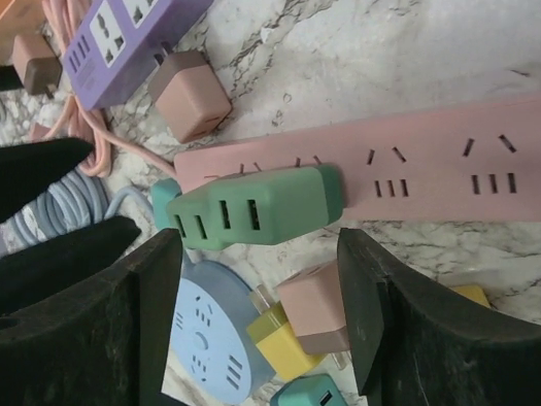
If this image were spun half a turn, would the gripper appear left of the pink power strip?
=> no
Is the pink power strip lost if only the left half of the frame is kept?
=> yes
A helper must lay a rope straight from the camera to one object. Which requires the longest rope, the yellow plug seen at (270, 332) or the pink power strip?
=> the yellow plug
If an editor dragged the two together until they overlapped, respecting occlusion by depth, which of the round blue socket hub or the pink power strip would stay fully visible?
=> the pink power strip
